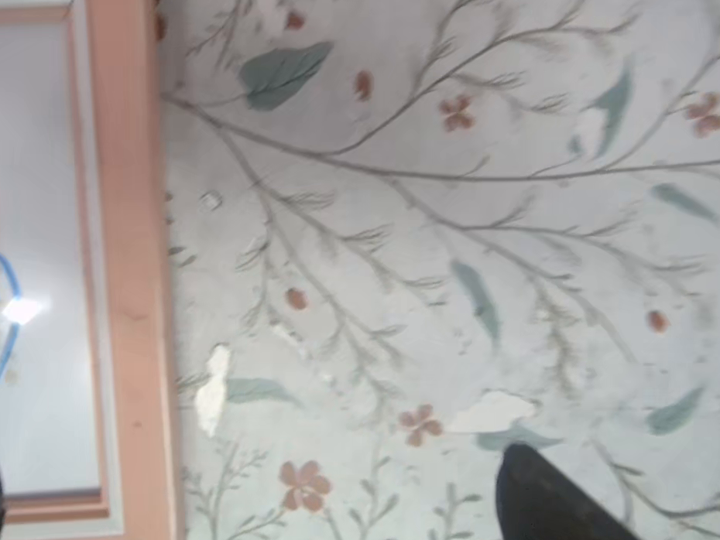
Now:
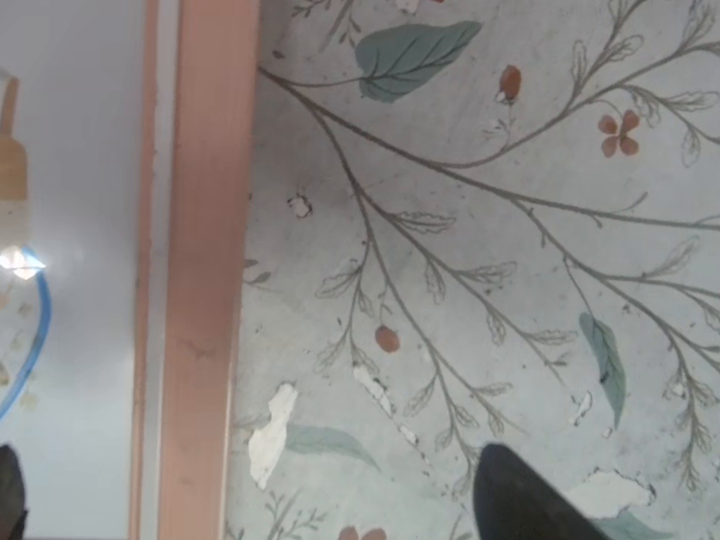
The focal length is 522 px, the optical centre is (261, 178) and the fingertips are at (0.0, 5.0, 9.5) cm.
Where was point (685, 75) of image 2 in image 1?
[500, 61]
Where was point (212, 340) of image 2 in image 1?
[143, 307]
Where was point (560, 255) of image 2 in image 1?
[426, 215]
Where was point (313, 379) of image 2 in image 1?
[240, 339]
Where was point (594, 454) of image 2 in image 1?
[481, 377]
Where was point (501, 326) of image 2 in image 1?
[387, 278]
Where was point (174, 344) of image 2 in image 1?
[115, 314]
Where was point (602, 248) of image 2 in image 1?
[458, 205]
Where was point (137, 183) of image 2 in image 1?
[76, 194]
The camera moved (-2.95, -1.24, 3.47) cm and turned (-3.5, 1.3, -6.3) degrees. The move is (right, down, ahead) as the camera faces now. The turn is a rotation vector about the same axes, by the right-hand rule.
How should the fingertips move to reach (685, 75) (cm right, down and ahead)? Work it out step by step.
Same point in image 1: (500, 61)
Lens distortion: small
Corrected for the turn = (500, 61) rotated by (3.5, -1.3, 6.3) degrees = (502, 55)
Shift in x = 502 - 685 = -183 px
Pixels from centre = 502 - 261 = 241 px
Depth = (focal length * move right - pixels from centre * move ahead) / shift = (522 * (-2.95) - 241 * 3.47) / (-183) = (-1539.9 - 836.27) / (-183) = -2376.17 / (-183) = 13.0 cm
Right of the camera ~ 10.7 cm
Down from the camera ~ -2.4 cm
From the fingertips = (right, down, depth) - fingertips = (10.7, -2.4, 13.0) - (0.0, 5.0, 9.5) = (10.7, -7.4, 3.5) cm
Between the fingers? no
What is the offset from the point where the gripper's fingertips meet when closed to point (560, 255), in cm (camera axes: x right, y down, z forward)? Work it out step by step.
Same point in image 1: (426, 215)
Lens distortion: small
Corrected for the turn = (426, 215) rotated by (3.5, -1.3, 6.3) degrees = (409, 200)
Shift in x = 409 - 560 = -151 px
Pixels from centre = 409 - 261 = 148 px
Depth = (focal length * move right - pixels from centre * move ahead) / shift = (522 * (-2.95) - 148 * 3.47) / (-151) = (-1539.9 - 513.56) / (-151) = -2053.46 / (-151) = 13.6 cm
Right of the camera ~ 7.9 cm
Down from the camera ~ 1.9 cm
From the fingertips = (right, down, depth) - fingertips = (7.9, 1.9, 13.6) - (0.0, 5.0, 9.5) = (7.9, -3.1, 4.1) cm
Between the fingers? no
